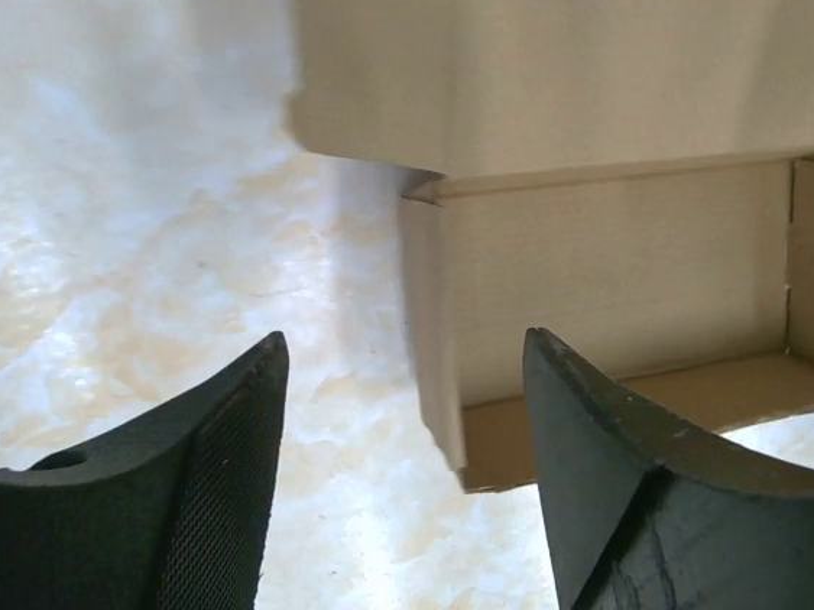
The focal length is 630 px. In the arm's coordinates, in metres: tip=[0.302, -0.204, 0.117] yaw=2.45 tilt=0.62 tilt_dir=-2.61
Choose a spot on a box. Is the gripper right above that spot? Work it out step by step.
Box: pixel (644, 81)
Going straight down, the gripper lands at: (348, 239)
Offset right in the picture ≈ 0.079 m
Offset up in the picture ≈ 0.059 m
Picture right, in the arm's axes = (cos(yaw), sin(yaw)) = (cos(2.45), sin(2.45)) = (-0.770, 0.638)
Picture up, in the arm's axes = (-sin(yaw), cos(yaw)) = (-0.638, -0.770)
Move = offset right * picture right + offset up * picture up = 0.079 * (-0.770, 0.638) + 0.059 * (-0.638, -0.770) = (-0.098, 0.005) m
Target = tip + move = (0.302, -0.204) + (-0.098, 0.005) = (0.204, -0.199) m
Distance to move = sqrt((-0.098)^2 + 0.005^2) = 0.098 m
Lined up (within 0.02 m)? 0.098 >= 0.02, so no
